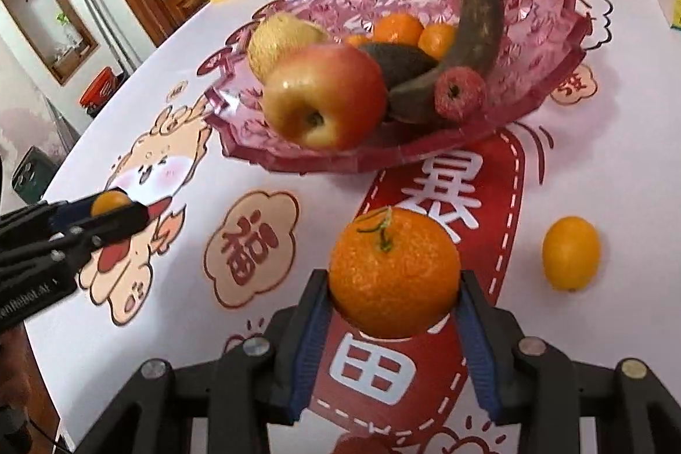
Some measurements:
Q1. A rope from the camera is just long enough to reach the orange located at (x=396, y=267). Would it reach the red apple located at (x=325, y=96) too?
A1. no

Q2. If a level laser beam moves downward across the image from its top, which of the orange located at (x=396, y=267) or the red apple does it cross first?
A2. the red apple

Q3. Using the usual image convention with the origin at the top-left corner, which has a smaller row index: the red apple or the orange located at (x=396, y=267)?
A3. the red apple

